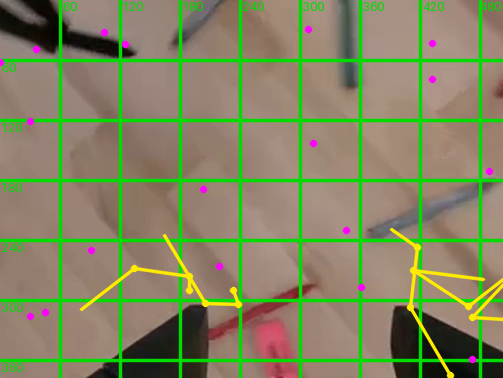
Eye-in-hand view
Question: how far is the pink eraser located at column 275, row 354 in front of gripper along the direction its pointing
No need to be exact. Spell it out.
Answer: One hundred ninety-four millimetres

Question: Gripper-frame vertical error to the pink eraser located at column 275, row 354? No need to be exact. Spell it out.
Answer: One hundred thirty-seven millimetres down

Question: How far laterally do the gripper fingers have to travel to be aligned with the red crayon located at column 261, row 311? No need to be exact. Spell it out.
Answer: Nine millimetres left

